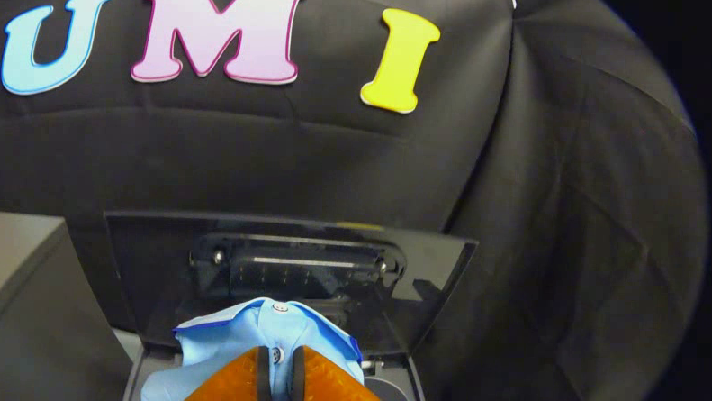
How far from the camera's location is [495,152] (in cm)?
77.4

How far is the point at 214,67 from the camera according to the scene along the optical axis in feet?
1.65

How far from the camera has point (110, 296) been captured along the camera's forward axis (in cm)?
60.5

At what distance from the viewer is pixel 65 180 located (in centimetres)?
44.7

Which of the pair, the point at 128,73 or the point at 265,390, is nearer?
the point at 265,390

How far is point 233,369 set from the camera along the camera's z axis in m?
0.10

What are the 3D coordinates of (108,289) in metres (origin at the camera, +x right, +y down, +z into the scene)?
(-0.708, 0.287, 0.596)

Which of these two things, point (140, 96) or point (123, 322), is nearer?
point (140, 96)

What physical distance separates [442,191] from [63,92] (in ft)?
3.33

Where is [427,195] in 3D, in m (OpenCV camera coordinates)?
(0.201, -0.021, 0.812)

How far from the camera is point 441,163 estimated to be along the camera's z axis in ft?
2.56

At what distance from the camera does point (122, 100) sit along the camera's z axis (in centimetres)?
45.1

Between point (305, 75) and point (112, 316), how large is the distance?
992mm

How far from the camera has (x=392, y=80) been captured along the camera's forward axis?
0.64 metres

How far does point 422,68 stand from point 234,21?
0.44 metres

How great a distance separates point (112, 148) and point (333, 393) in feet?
2.26

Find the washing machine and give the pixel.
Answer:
(396, 390)
